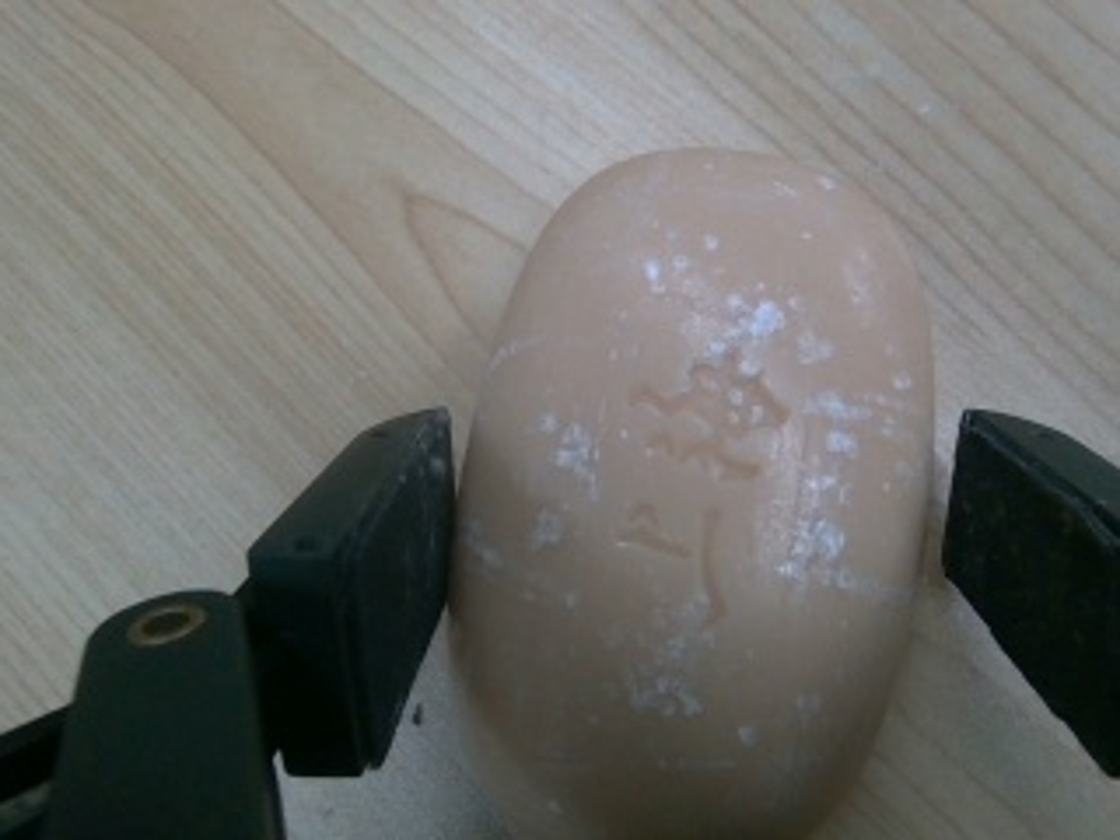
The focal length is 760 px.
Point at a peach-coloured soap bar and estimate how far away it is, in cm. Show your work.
Pixel: (691, 495)
Endpoints: (462, 479), (922, 519)
Size in pixels = sqrt((922 - 462)^2 + (519 - 479)^2) = 462 px
Real size ≈ 4.8 cm
Distance from the camera = focal length * real size / size in pixels = 760 * 4.8 / 462 = 7.9 cm
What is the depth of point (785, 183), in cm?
8.4
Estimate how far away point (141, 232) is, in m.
0.123
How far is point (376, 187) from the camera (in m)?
0.121
